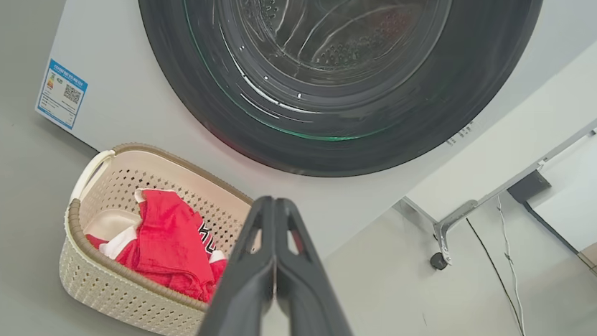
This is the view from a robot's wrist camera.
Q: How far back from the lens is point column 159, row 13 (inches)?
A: 14.9
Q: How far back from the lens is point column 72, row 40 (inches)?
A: 17.8
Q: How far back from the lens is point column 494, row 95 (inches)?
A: 15.4
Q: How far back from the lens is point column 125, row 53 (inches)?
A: 17.9
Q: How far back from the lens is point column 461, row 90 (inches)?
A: 15.6
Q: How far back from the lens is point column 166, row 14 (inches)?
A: 14.9
